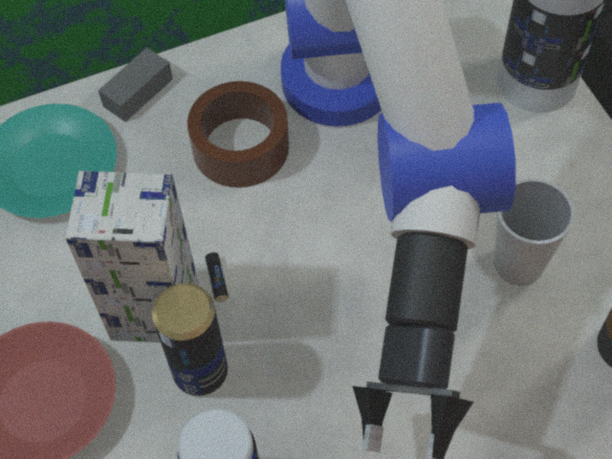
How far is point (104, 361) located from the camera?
3.192 ft

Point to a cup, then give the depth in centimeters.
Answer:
(531,221), 101.6 centimeters

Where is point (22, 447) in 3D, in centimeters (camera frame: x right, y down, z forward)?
(-25.8, 19.8, 94.7)

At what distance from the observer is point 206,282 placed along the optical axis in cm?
103.8

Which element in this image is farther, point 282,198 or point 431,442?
point 282,198

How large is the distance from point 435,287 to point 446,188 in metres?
0.08

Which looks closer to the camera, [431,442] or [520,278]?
[431,442]

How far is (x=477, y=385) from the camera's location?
975mm

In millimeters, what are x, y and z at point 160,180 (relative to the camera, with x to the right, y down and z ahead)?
(-121, -41, 864)

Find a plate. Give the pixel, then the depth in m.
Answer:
(52, 390), 0.979 m

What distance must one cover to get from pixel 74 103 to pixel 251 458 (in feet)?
1.66

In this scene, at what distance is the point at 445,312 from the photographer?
2.804 feet

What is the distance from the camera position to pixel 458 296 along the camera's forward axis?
2.848ft

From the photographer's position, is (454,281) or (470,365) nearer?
(454,281)

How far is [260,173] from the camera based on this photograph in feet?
3.55

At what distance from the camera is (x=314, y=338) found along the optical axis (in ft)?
3.29

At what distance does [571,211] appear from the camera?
95.1 cm

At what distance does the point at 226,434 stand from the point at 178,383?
149 millimetres

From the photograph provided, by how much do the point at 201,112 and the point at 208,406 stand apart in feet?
1.02
